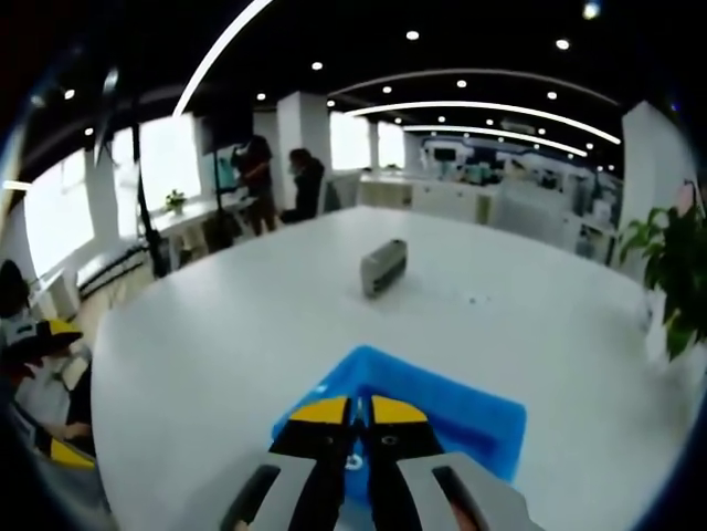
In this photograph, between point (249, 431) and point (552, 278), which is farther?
point (552, 278)

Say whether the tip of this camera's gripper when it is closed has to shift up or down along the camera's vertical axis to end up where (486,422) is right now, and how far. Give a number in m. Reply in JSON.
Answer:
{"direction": "down", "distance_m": 0.063}

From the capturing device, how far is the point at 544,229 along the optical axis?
1046 millimetres

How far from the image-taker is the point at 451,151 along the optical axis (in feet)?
13.823

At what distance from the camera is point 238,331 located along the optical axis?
317mm

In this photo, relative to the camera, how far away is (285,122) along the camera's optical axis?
318.0 centimetres

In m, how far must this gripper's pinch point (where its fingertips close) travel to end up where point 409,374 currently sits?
0.081

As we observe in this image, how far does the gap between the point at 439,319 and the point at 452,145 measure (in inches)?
225.83

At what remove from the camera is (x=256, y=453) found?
0.159 metres

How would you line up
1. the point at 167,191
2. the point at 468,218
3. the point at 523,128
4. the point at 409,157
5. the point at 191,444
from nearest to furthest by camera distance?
the point at 191,444 → the point at 468,218 → the point at 167,191 → the point at 523,128 → the point at 409,157

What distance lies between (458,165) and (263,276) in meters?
5.330

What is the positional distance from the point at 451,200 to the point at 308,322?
7.841ft

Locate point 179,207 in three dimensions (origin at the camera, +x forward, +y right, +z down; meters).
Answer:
(2.163, -2.179, -0.912)

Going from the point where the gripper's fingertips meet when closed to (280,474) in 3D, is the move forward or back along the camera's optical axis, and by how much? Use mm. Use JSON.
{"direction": "back", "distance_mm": 82}

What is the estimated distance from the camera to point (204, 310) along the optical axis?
14.33 inches

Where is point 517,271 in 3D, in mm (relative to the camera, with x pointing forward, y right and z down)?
(460, 380, -24)

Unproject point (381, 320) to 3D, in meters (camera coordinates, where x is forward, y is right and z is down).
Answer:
(0.336, 0.036, 0.056)

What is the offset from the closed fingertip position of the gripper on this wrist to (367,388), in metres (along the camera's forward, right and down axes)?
(0.099, 0.007, 0.049)

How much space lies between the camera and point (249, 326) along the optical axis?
0.327 metres

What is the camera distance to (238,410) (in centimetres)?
19.9

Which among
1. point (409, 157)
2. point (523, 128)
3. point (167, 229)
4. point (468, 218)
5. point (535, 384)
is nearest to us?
point (535, 384)

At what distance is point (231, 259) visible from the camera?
1.890 ft

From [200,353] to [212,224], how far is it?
2320mm

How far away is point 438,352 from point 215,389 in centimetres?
27.7

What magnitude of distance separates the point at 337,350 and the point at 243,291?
250 mm

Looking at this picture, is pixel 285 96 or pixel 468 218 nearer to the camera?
pixel 468 218

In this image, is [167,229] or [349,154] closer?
[167,229]
